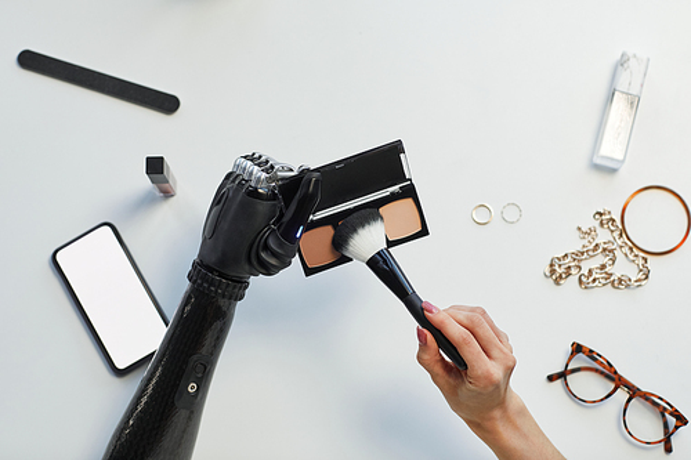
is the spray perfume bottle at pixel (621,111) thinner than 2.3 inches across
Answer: Yes.
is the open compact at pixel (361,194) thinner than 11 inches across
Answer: Yes.
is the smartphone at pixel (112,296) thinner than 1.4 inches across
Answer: No.
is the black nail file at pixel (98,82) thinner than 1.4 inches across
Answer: Yes.
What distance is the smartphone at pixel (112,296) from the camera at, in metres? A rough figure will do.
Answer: 0.70 metres.
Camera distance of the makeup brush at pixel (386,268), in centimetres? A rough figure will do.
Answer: 62 centimetres.
